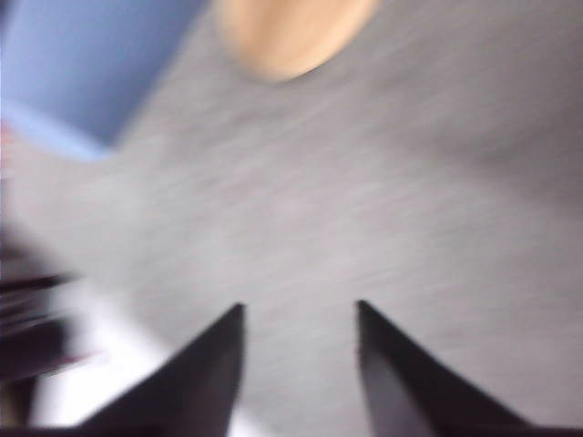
How much distance lies between pixel (101, 176) and pixel (437, 274), point to point (centimeters)?
47.3 centimeters
How much distance lies between pixel (319, 407) and pixel (495, 312), point to point (centimeters)?
14.4 centimeters
How much distance lies between pixel (483, 289) and pixel (482, 40), point to point (centimeters)?
12.4 centimeters
Work out whether pixel (482, 40) or pixel (101, 176) is the more distant one.
pixel (101, 176)
distance from camera to pixel (483, 289) (centimeters)?
21.2 centimeters
Need depth of pixel (211, 413) from the camera. [centimeters]
9.0 centimeters
I need to know which of pixel (495, 312) and pixel (319, 407) is farther from the camera.
pixel (319, 407)
